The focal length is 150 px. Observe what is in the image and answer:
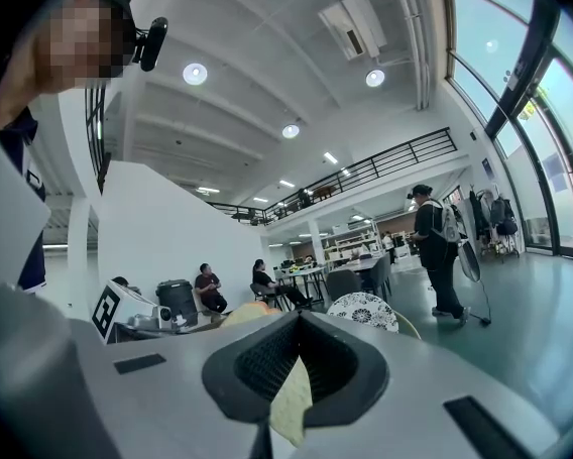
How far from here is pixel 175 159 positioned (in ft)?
15.563

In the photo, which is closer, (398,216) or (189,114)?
(189,114)

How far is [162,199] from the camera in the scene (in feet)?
8.987

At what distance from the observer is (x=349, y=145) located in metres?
4.418

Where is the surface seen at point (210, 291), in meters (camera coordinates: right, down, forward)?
(-1.481, 1.164, 2.670)

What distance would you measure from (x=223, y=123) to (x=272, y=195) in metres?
3.196

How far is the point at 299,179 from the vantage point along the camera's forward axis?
5603 mm

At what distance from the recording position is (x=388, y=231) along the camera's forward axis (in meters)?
5.808

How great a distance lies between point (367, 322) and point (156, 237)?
10.988ft

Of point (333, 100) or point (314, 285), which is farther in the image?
point (333, 100)

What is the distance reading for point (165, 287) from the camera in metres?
1.962

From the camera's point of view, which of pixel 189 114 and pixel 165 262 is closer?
pixel 165 262

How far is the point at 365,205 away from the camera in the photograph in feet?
15.058

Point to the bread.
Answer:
[291,403]

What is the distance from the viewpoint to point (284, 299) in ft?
9.440

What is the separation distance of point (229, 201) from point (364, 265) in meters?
6.081

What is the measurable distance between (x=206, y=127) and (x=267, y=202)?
3635 mm

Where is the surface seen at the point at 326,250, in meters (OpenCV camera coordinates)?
(1.316, 0.700, 4.893)
